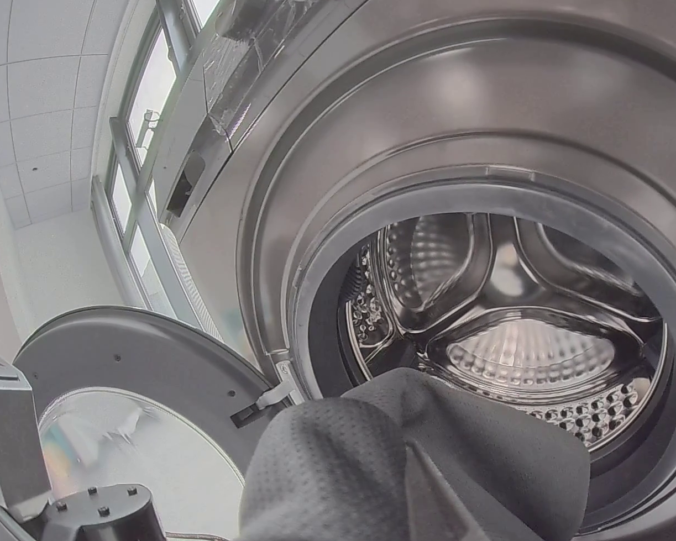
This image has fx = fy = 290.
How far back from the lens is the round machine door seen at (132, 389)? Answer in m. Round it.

Around 0.26 meters.

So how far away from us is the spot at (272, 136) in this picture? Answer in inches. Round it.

8 inches, roughly.

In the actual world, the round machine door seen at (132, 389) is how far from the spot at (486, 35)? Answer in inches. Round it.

About 16 inches, straight-line.

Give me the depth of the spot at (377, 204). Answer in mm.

That's 163 millimeters.

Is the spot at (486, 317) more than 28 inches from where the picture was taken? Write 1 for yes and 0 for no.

0

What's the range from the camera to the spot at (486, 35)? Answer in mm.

Approximately 95 millimeters.

